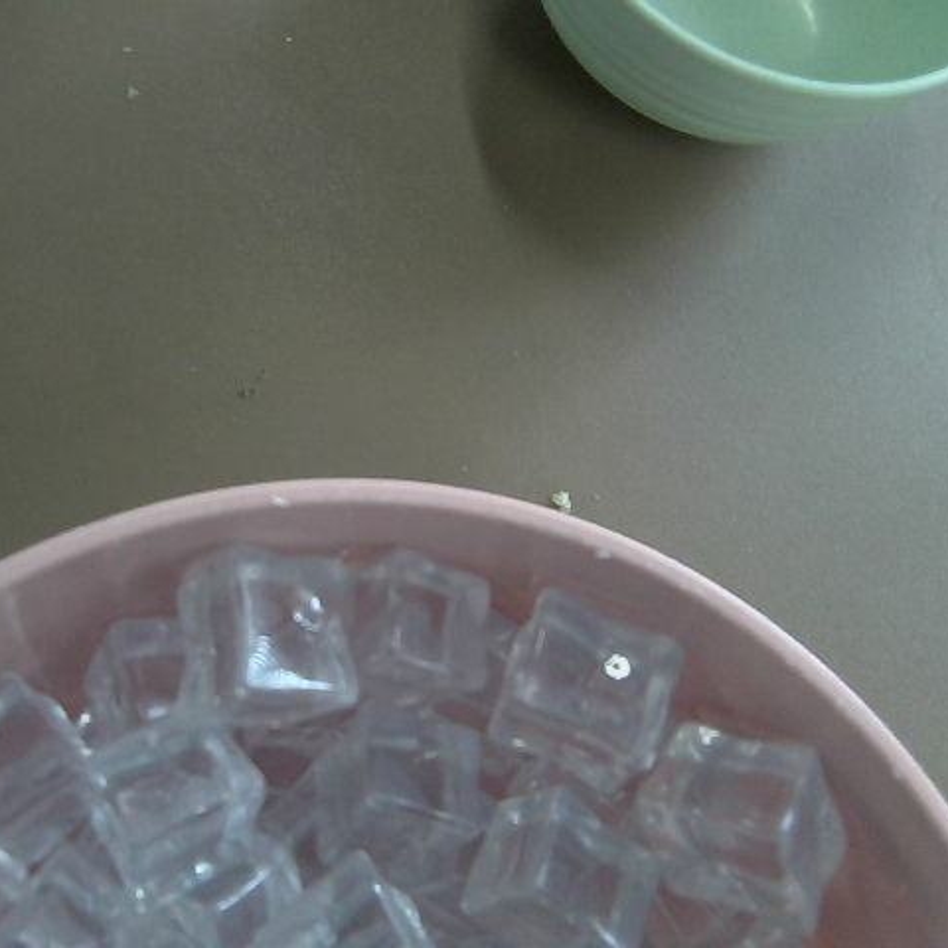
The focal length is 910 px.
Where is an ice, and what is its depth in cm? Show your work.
Location: (550, 711)
Edges: (508, 659), (664, 727)
Apparent size = √((664 - 508)² + (727 - 659)²) = 170 px
Actual size ≈ 3.0 cm
Depth = focal length · actual size / apparent size = 910 · 3.0 / 170 = 16.1 cm
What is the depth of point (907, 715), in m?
0.235
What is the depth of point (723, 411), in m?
0.248
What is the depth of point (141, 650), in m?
0.179
